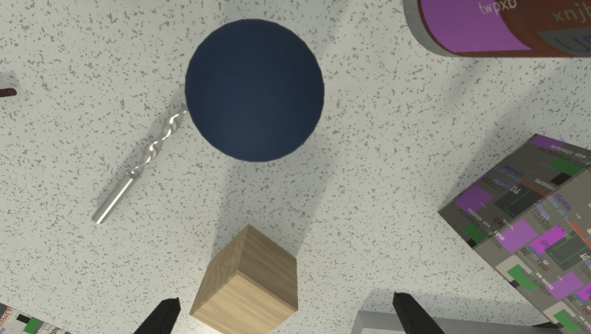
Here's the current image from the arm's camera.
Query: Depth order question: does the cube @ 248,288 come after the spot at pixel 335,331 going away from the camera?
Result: no
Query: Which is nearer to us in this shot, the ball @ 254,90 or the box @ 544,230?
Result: That's the ball.
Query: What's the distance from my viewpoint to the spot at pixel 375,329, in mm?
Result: Looks like 190 millimetres.
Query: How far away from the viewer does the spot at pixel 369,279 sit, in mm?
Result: I'd estimate 190 millimetres.
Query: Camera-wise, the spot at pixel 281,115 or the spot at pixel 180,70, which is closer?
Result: The spot at pixel 281,115 is nearer the lens.
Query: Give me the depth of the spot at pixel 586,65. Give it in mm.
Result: Approximately 137 millimetres.
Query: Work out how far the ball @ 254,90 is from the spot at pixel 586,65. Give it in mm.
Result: That's roughly 174 millimetres.
